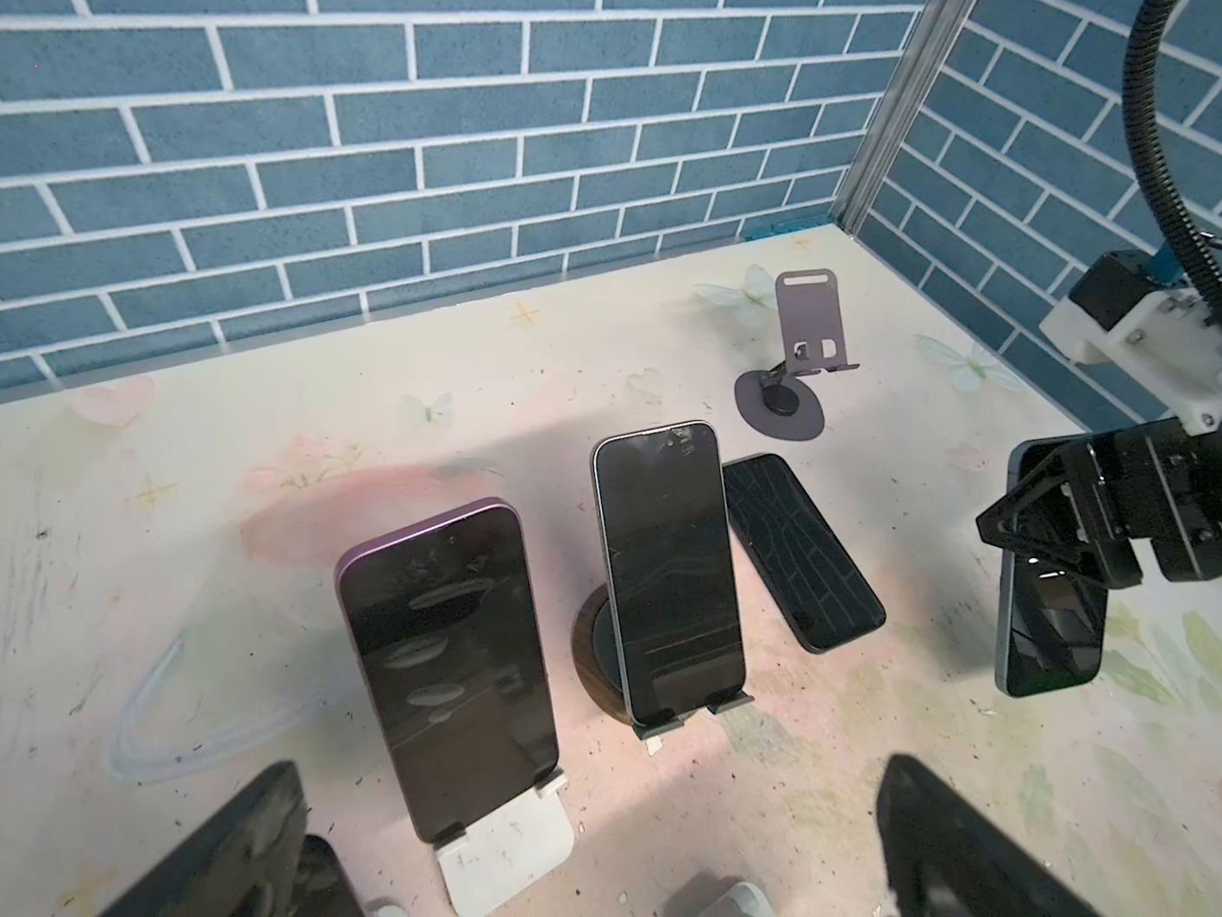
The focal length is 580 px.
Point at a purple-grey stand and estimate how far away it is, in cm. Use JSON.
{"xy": [777, 405], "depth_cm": 52.3}
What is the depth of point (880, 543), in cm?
45.2
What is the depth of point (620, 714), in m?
0.343
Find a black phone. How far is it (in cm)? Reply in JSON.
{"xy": [824, 595], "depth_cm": 40.8}
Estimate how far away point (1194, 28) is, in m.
0.468
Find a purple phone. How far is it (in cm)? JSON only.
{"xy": [432, 587], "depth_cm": 21.9}
